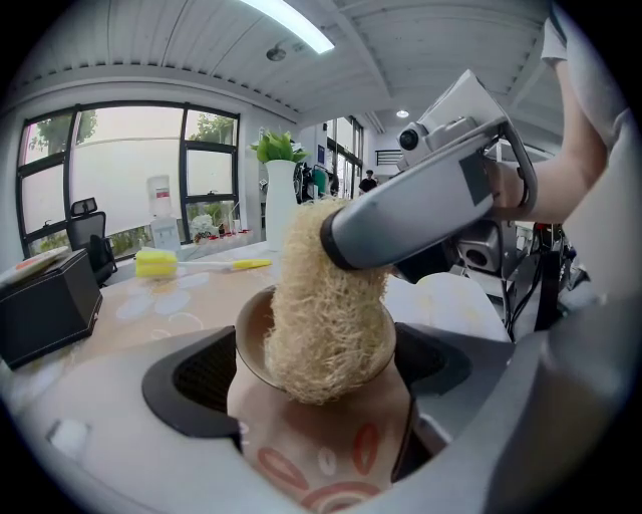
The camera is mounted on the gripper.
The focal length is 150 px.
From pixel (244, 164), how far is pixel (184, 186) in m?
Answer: 1.02 m.
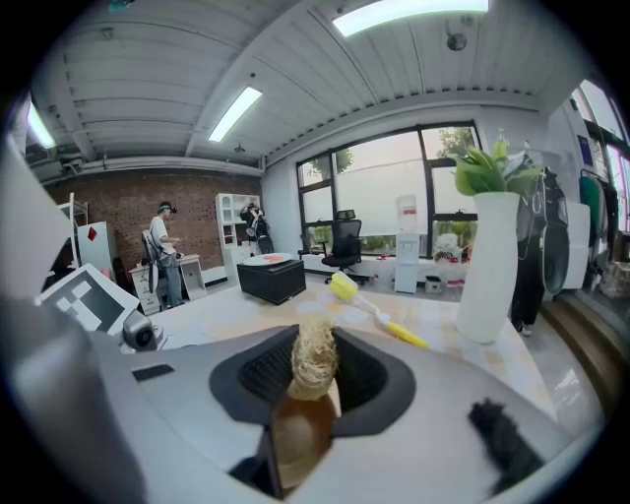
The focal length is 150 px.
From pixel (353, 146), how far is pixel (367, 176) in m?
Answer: 0.70 m.
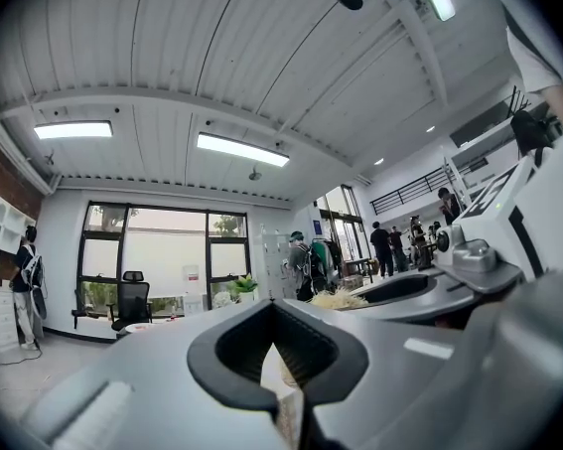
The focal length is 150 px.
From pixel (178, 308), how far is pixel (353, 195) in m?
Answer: 8.70 m.
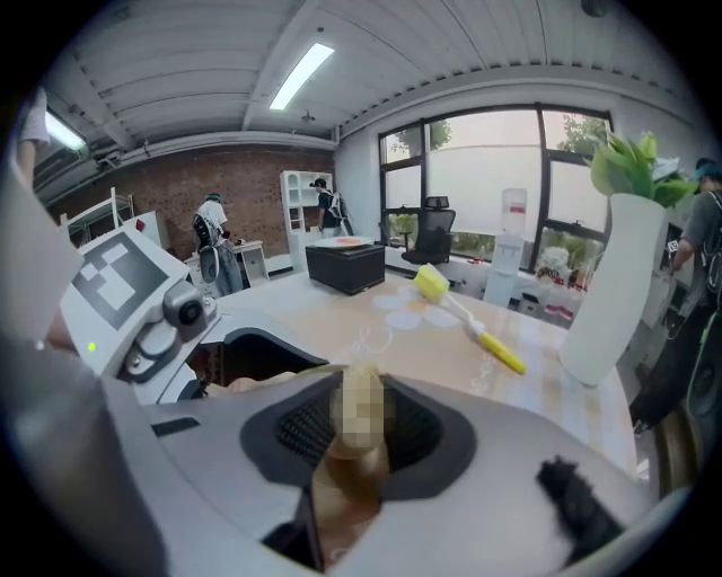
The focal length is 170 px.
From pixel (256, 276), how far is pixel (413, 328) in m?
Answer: 3.18 m.
